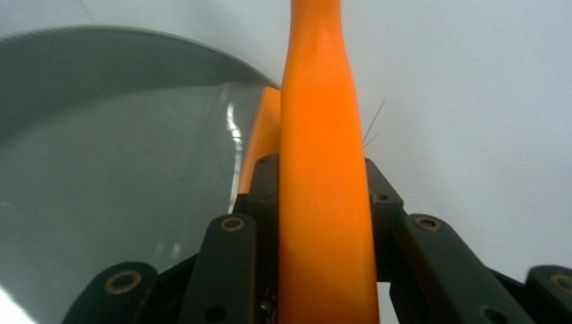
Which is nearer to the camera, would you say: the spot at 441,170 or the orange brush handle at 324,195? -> The orange brush handle at 324,195.
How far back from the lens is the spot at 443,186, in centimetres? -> About 14.2 centimetres.
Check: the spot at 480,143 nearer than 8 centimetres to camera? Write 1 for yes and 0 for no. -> 0
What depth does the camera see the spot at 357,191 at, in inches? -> About 2.9 inches.
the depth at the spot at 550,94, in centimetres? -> About 15.9 centimetres.
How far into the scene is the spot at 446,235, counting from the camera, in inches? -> About 2.6 inches.
